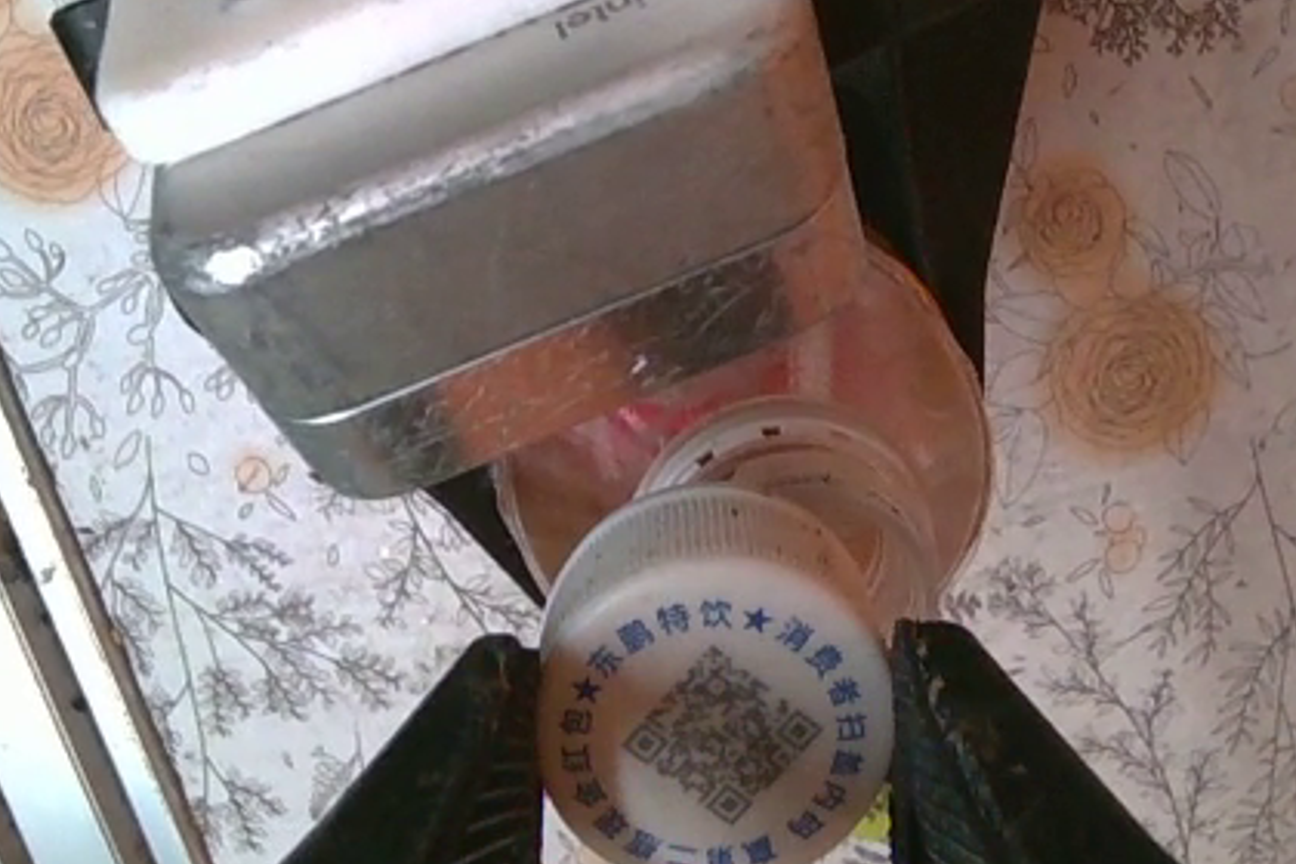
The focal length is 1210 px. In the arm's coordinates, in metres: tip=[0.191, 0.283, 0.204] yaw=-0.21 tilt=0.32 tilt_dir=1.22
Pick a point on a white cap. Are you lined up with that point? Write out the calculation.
White cap: at (714, 723)
Spot straight below the gripper: (711, 688)
Error right in the image ≈ 0.000 m
Error up in the image ≈ -0.001 m
Image right, in the arm's axes = (cos(yaw), sin(yaw)) = (cos(-0.21), sin(-0.21)) = (0.978, -0.208)
Image up, in the arm's axes = (-sin(yaw), cos(yaw)) = (0.208, 0.978)
Move = error right × image right + error up × image up = 0.000 × (0.978, -0.208) + (-0.001) × (0.208, 0.978) = (0.000, -0.001) m
Target = tip + move = (0.191, 0.283) + (0.000, -0.001) = (0.191, 0.282) m
Length of the move = √(0.000² + (-0.001)²) = 0.001 m
Lined up (within 0.02 m)? 0.001 < 0.02, so yes
